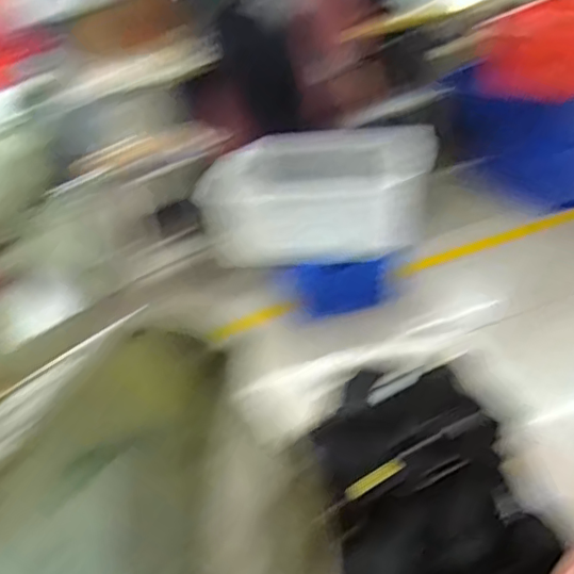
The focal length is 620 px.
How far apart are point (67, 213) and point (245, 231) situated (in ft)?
1.82

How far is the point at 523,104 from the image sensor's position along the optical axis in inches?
87.62

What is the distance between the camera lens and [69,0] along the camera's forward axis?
2559 millimetres

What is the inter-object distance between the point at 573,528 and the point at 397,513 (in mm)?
227

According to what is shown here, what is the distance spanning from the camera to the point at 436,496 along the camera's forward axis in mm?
858

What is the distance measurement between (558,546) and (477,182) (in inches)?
76.82

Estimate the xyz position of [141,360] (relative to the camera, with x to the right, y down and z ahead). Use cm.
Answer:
(-20.3, 10.2, 87.0)

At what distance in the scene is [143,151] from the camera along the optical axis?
190.6 cm

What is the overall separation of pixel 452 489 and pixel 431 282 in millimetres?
1126

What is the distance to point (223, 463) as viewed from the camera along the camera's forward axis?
2.987 feet

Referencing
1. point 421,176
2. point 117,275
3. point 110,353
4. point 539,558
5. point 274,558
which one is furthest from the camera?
point 117,275

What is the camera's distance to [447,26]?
249.1cm

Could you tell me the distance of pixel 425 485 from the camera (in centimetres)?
86.5

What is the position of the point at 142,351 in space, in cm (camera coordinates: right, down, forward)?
(-20.1, 9.0, 86.7)

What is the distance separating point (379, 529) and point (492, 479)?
0.17 meters

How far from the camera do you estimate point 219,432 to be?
91.0cm

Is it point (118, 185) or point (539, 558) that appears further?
point (118, 185)

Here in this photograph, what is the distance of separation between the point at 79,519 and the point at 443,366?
0.59 m

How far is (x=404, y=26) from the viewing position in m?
2.42

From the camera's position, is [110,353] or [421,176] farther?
[421,176]

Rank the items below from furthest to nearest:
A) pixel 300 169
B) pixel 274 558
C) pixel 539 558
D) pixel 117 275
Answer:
pixel 117 275 → pixel 300 169 → pixel 539 558 → pixel 274 558

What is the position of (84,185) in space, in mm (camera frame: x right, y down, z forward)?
(-617, -309, 1888)

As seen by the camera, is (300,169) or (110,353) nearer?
(110,353)
